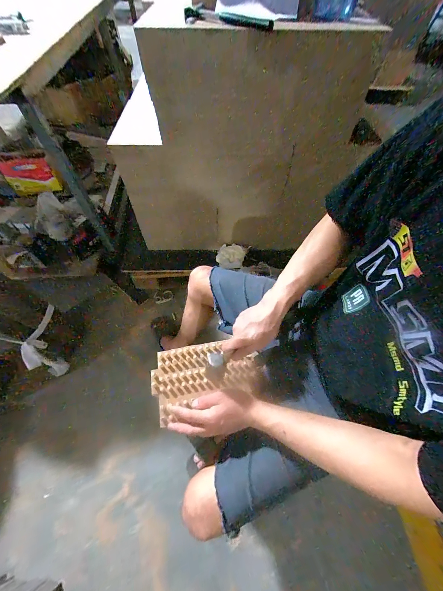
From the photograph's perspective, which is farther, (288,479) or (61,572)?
(61,572)

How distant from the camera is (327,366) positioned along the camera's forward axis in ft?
1.374

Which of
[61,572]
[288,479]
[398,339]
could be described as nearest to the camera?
[398,339]

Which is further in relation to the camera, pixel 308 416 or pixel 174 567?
pixel 174 567

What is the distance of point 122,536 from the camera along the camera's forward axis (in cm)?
75.4

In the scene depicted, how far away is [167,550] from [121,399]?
0.520m

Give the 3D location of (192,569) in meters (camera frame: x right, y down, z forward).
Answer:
(-0.092, 0.857, 0.716)

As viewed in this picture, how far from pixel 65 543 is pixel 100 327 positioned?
2.337ft

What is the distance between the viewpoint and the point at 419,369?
27.6 centimetres

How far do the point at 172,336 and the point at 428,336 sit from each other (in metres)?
1.034

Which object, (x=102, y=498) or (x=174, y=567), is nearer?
(x=174, y=567)

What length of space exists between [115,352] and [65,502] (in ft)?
1.689

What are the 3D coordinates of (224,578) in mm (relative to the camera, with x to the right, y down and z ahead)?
(11, 875, 706)

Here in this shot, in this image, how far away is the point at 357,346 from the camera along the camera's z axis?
0.385 metres

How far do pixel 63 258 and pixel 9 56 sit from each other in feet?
2.270

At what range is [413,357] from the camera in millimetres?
279

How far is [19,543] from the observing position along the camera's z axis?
2.340ft

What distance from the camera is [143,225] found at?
1.096 metres

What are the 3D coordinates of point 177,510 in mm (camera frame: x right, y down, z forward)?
(-152, 734, 781)

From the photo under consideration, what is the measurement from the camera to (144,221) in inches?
42.43

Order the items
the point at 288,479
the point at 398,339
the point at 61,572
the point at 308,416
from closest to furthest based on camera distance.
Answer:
1. the point at 398,339
2. the point at 308,416
3. the point at 288,479
4. the point at 61,572

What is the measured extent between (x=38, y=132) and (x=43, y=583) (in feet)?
4.675

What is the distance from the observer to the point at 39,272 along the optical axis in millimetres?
1002
